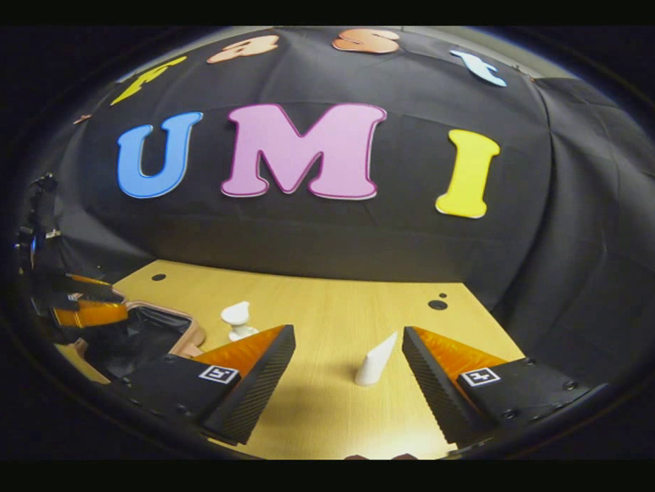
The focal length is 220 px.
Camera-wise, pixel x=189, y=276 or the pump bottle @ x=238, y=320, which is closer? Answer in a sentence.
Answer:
Pixel x=189, y=276 and the pump bottle @ x=238, y=320 differ in depth, and the closer of them is the pump bottle @ x=238, y=320.
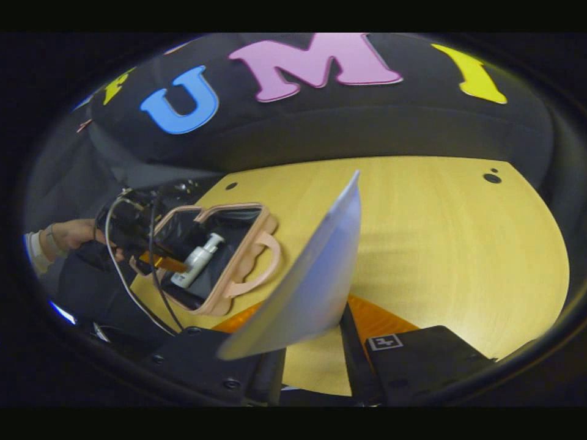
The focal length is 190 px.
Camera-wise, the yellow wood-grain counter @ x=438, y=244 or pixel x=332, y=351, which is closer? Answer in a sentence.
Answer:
The yellow wood-grain counter @ x=438, y=244 and pixel x=332, y=351 differ in depth, and the closer of them is pixel x=332, y=351.
